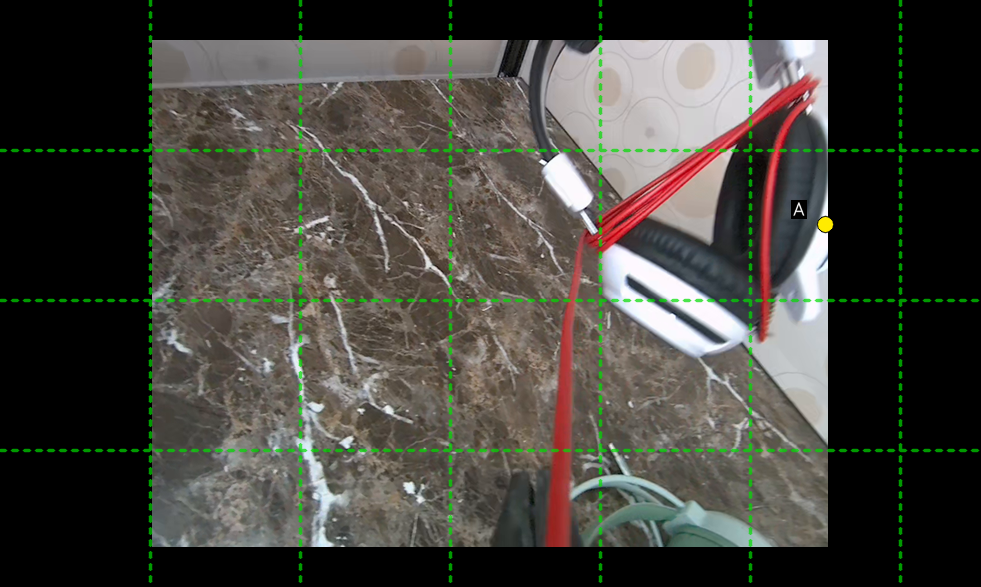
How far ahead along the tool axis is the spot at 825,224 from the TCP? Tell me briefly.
About 13.0 cm along the axis.
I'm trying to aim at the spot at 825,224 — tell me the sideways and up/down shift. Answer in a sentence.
Go 15.4 cm right and 1.3 cm up.
